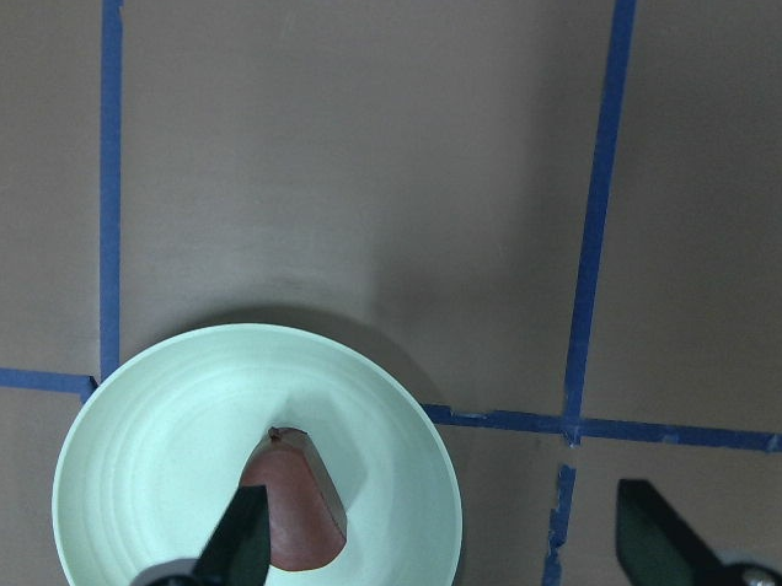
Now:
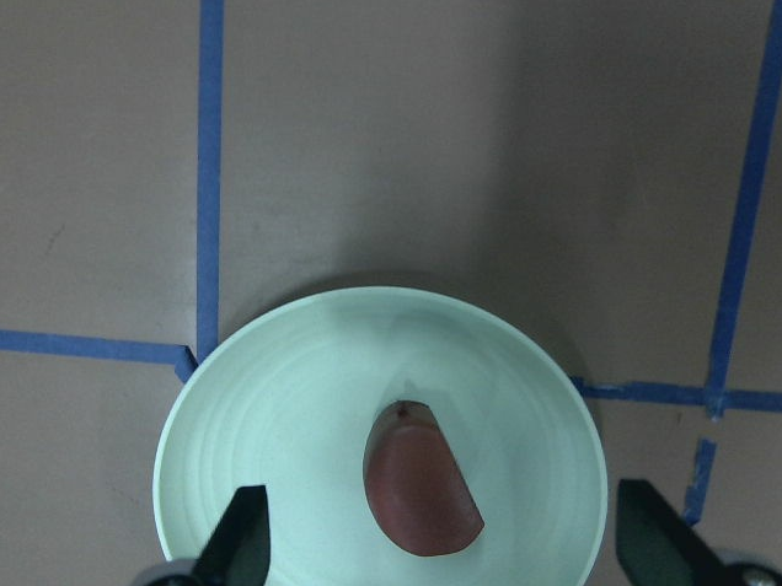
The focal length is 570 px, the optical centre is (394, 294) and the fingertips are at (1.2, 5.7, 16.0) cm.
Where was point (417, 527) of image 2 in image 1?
[285, 544]
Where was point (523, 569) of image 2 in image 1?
out of view
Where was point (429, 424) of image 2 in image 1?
[297, 448]
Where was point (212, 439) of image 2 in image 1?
[111, 462]
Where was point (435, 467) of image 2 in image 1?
[298, 488]
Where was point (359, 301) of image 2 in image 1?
[242, 336]
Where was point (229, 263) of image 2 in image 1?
[129, 301]
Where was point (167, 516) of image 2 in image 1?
[67, 535]
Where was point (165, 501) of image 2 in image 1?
[64, 520]
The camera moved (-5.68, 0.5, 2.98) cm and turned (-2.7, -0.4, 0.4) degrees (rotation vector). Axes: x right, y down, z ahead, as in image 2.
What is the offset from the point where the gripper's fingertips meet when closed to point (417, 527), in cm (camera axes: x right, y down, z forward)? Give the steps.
Same point in image 1: (285, 544)
Lens distortion: small
Without the rotation = (285, 544) rotated by (2.7, 0.4, -0.4) degrees = (293, 513)
Disparity in x = 293 - 417 = -124 px
Pixels from centre = 293 - 394 = -101 px
Depth = (focal length * move right - pixels from centre * move ahead) / disparity = (570 * (-5.68) - (-101) * 2.98) / (-124) = (-3237.6 - (-300.98)) / (-124) = -2936.62 / (-124) = 23.7 cm
Right of the camera = (x - centre x) * depth / focal length = (417 - 394) * 23.7 / 570 = 1.0 cm
Down from the camera = (y - centre y) * depth / focal length = (527 - 294) * 23.7 / 570 = 9.7 cm
From the fingertips = (right, down, depth) - fingertips = (1.0, 9.7, 23.7) - (1.2, 5.7, 16.0) = (-0.2, 4.0, 7.7) cm
Between the fingers? no
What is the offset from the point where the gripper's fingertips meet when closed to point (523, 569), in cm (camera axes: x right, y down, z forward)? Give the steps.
Same point in image 1: out of view, so can't triangulate
Depth by eye ≈ 27.4 cm
Right of the camera = (x - centre x) * depth / focal length = (523 - 394) * 27.4 / 570 = 6.2 cm
Down from the camera = (y - centre y) * depth / focal length = (569 - 294) * 27.4 / 570 = 13.2 cm
From the fingertips = (right, down, depth) - fingertips = (6.2, 13.2, 27.4) - (1.2, 5.7, 16.0) = (5.0, 7.5, 11.4) cm
Between the fingers? no
